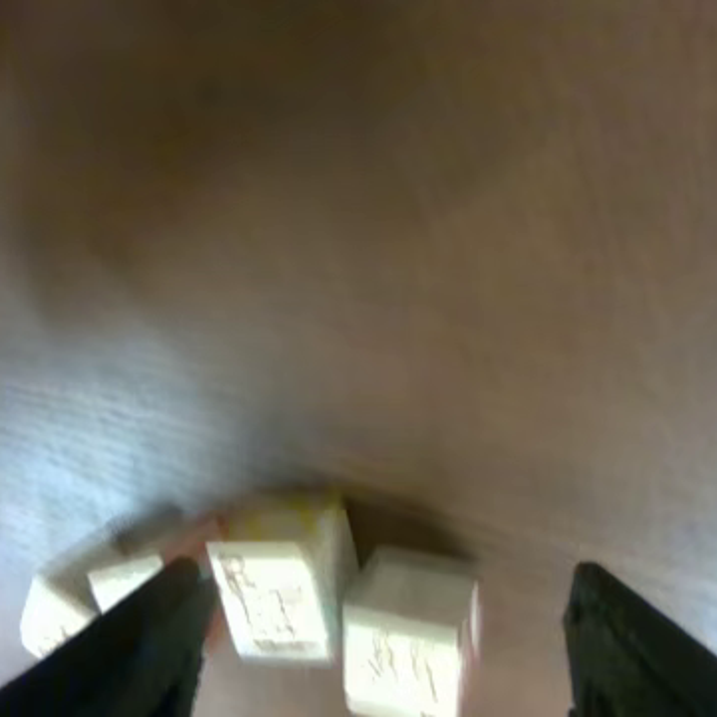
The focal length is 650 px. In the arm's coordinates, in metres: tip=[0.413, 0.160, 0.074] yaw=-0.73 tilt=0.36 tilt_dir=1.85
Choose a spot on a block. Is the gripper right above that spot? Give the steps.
Block: pixel (283, 560)
Going straight down, the gripper lands at: (478, 417)
Gap right in the image ~ -0.044 m
Gap up in the image ~ -0.034 m
Image right, in the arm's axes = (cos(yaw), sin(yaw)) = (cos(-0.73), sin(-0.73)) = (0.745, -0.667)
Image up, in the arm's axes = (-sin(yaw), cos(yaw)) = (0.667, 0.745)
Move = gap right * image right + gap up * image up = -0.044 * (0.745, -0.667) + (-0.034) * (0.667, 0.745) = (-0.055, 0.004) m
New position = tip + move = (0.413, 0.160) + (-0.055, 0.004) = (0.358, 0.164) m
Length of the move = sqrt((-0.055)**2 + 0.004**2) = 0.055 m
Lined up (within 0.02 m)? 0.055 >= 0.02, so no
